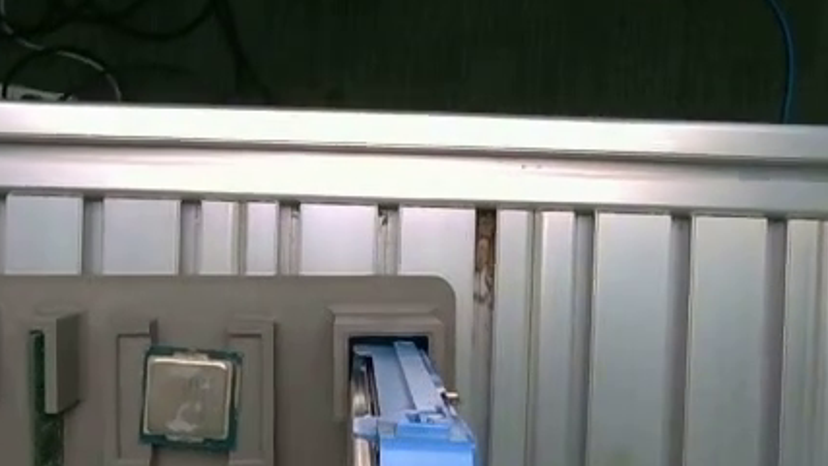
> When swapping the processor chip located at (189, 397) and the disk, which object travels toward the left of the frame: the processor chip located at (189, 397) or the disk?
The disk
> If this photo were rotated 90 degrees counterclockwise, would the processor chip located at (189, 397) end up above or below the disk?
Below
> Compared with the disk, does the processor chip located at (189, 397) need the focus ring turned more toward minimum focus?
No
